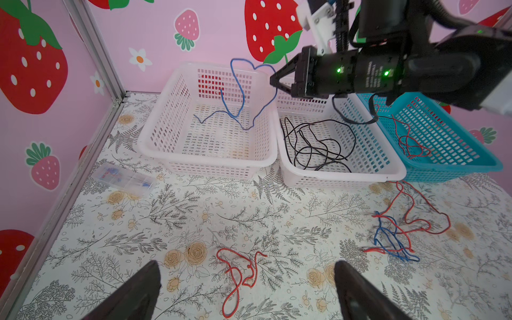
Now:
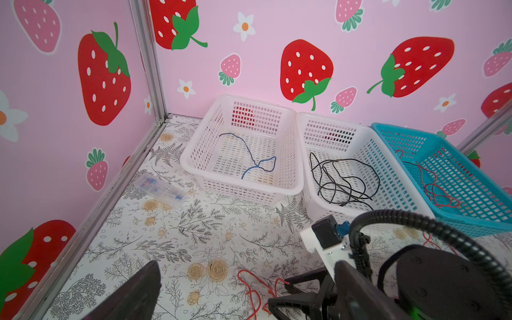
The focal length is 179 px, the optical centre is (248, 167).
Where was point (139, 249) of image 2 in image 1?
[109, 245]
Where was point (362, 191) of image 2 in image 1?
[338, 152]
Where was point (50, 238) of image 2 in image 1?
[1, 251]
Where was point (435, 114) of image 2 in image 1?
hidden
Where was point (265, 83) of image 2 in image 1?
[230, 44]
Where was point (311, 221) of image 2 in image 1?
[290, 188]
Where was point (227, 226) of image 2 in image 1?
[203, 207]
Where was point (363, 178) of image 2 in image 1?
[339, 138]
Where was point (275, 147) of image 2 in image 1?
[249, 117]
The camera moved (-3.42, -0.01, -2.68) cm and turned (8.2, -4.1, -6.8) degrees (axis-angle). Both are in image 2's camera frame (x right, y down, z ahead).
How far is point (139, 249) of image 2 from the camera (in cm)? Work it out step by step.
Match in image 1: (109, 245)
Lens distortion: small, but non-square pixels can throw off triangulation
Estimated depth ≈ 34.3 cm
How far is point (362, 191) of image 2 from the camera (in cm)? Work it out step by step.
Match in image 1: (338, 152)
Lens distortion: small
Corrected for the turn = (338, 152) rotated by (-8.2, 4.1, 6.8) degrees = (355, 190)
Shift in x = 355 - 362 = -7 px, too small to triangulate
Estimated depth ≈ 52.2 cm
